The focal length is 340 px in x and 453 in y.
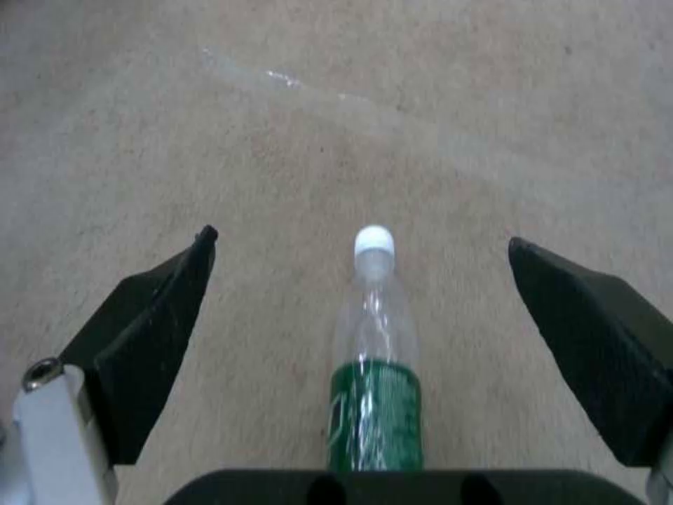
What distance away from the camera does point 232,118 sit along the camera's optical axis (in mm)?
365

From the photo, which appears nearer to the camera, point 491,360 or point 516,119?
point 491,360

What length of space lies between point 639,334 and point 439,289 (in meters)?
0.20

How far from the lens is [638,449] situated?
0.07 metres

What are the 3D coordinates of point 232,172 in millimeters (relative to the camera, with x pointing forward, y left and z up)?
(330, 101, 59)

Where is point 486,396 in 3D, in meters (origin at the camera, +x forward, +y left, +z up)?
(0.239, -0.104, -0.074)

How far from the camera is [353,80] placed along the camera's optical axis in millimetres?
402

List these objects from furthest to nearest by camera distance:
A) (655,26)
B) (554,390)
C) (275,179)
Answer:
(655,26) > (275,179) > (554,390)

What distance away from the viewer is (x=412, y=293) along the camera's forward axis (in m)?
0.28

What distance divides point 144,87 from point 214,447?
32.0cm

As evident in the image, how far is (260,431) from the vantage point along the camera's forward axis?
0.739ft

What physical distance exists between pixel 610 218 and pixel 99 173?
48.2cm

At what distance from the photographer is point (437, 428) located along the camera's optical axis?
22.8 centimetres

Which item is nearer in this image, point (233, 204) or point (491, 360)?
point (491, 360)

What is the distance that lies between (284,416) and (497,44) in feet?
1.43

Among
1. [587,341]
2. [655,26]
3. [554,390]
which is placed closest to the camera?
[587,341]

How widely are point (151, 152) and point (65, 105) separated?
123mm

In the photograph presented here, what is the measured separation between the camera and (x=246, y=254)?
0.944ft

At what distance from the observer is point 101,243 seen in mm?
288

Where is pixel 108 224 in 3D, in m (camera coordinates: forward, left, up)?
(0.298, 0.201, 0.021)

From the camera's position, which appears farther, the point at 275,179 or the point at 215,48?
the point at 215,48

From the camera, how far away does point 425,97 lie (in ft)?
1.28

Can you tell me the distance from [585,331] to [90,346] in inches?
4.55
